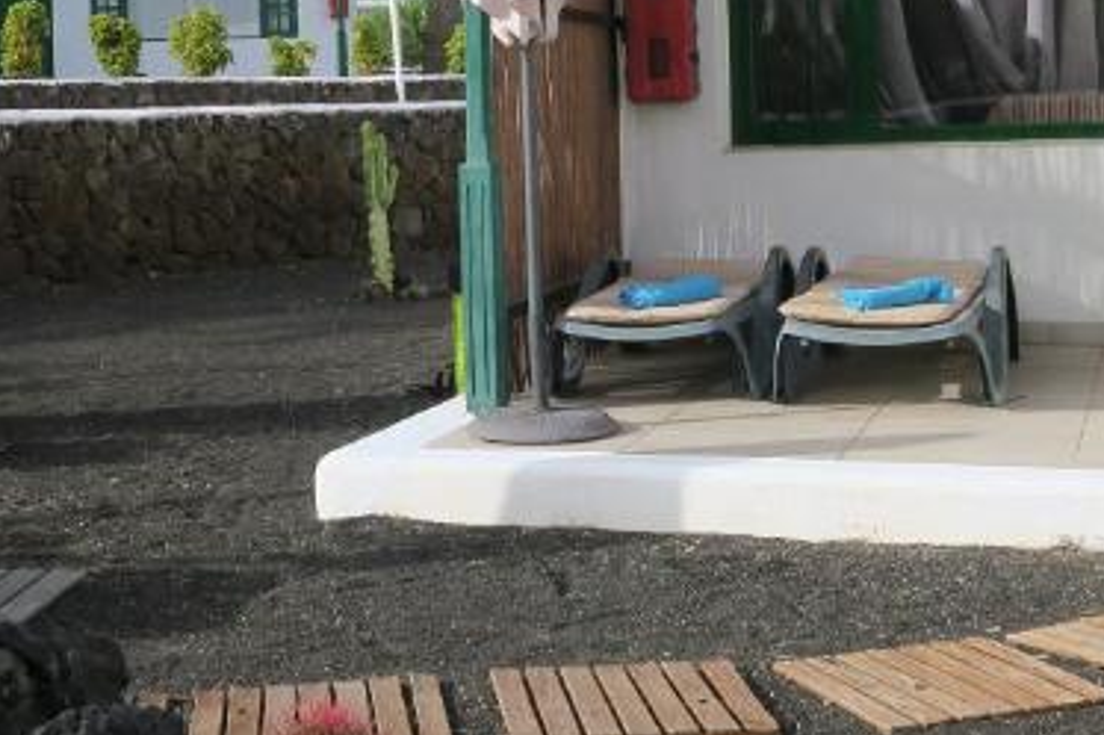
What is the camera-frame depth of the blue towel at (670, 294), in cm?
735.2
